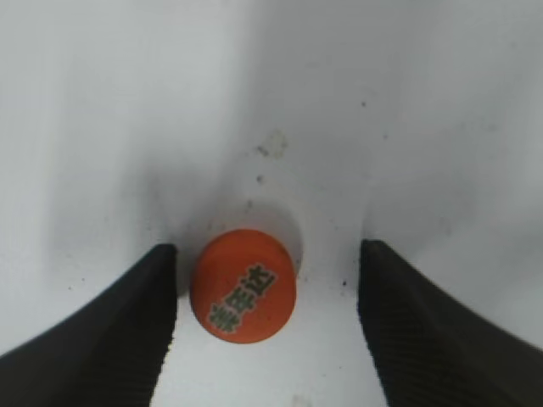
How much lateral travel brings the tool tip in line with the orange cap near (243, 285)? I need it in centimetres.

0.7 centimeters left

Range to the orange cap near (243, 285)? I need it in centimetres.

10.2 centimeters

